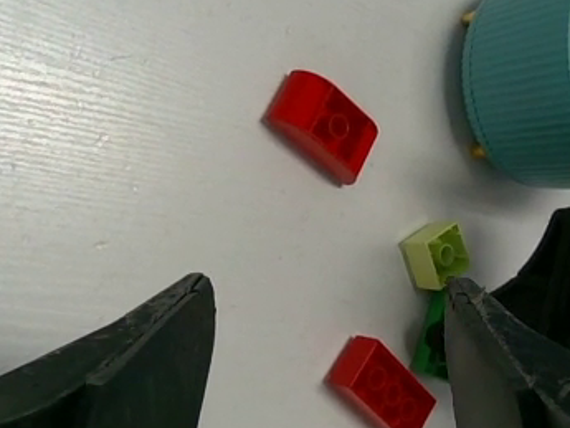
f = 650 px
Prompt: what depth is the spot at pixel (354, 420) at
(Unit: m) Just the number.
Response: 0.371

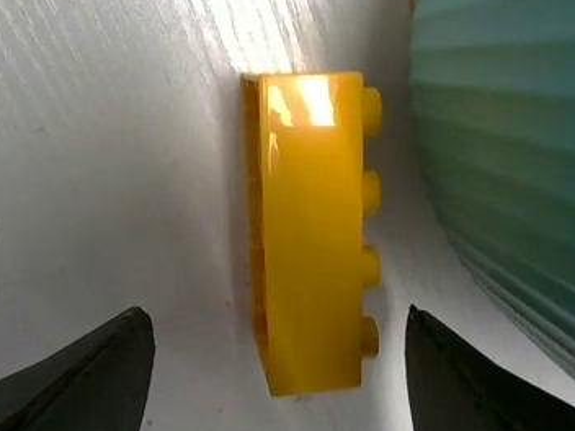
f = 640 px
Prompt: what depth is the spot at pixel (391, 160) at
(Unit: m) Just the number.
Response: 0.153

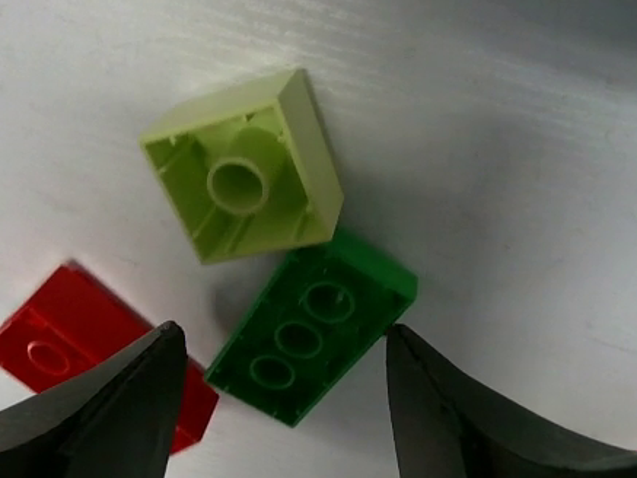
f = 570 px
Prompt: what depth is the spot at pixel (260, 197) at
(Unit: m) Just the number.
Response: 0.121

